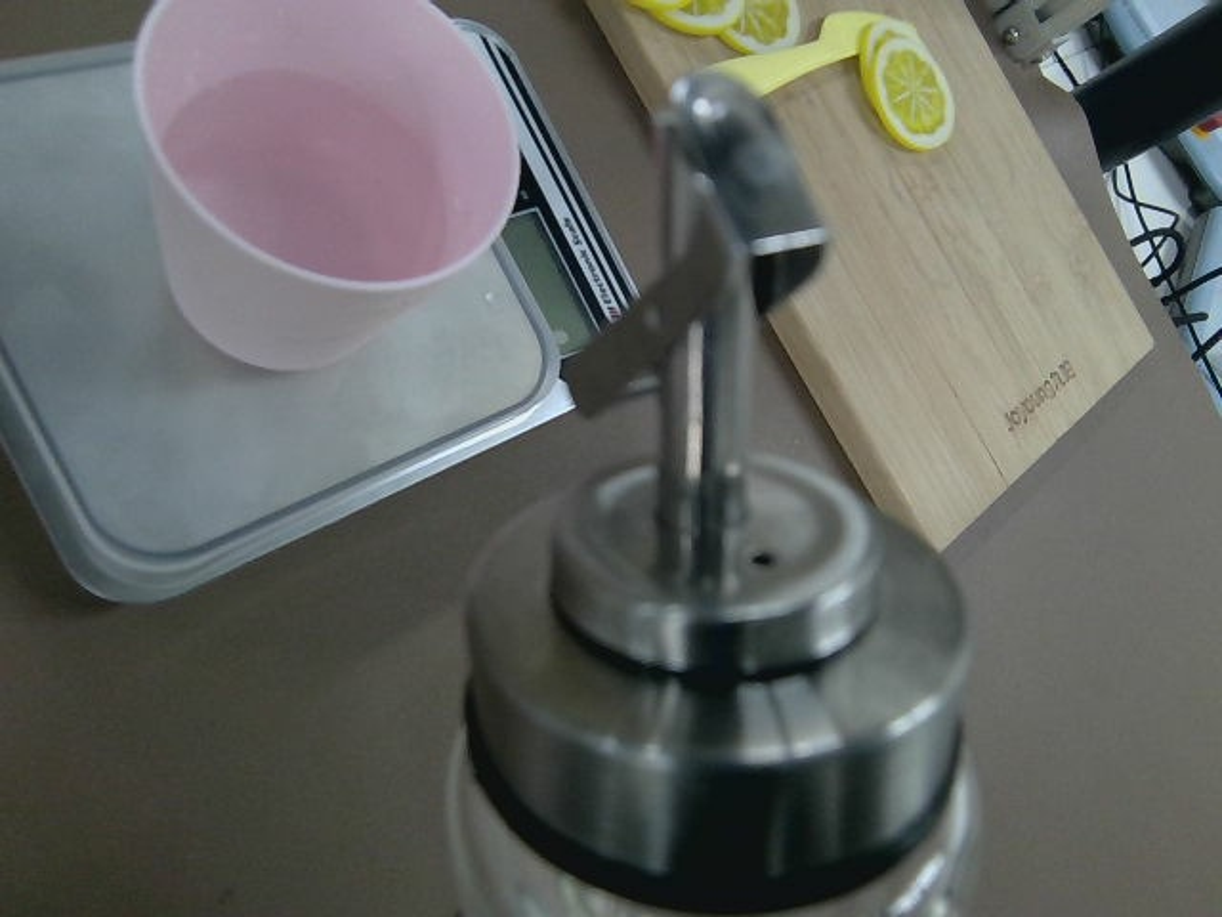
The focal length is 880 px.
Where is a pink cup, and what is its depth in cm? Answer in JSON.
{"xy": [333, 142], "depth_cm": 23.2}
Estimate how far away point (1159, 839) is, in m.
0.431
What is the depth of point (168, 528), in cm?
22.2
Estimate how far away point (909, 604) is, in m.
0.192
